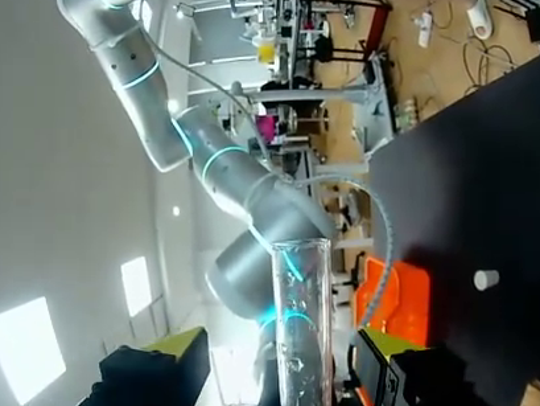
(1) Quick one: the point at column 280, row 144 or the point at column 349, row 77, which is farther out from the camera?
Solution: point at column 280, row 144
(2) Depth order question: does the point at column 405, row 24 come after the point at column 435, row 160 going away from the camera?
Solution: yes
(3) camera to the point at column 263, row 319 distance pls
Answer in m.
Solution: 0.35
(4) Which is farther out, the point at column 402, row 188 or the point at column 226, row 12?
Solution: point at column 226, row 12
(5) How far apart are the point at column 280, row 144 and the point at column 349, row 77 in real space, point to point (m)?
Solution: 2.18
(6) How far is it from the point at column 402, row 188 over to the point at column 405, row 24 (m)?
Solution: 1.69
